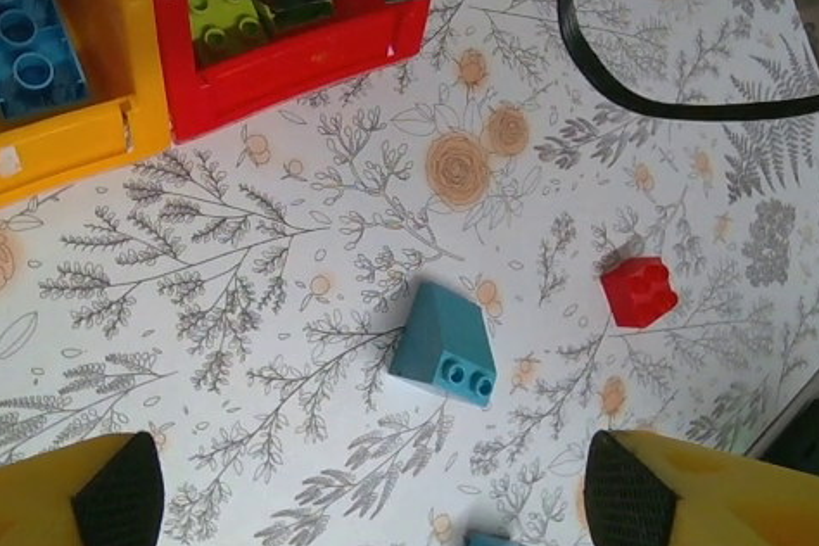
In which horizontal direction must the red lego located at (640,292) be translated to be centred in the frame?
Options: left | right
left
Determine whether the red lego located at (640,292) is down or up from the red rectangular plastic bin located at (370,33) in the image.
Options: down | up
down
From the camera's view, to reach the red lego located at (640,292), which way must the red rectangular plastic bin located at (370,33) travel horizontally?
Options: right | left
right
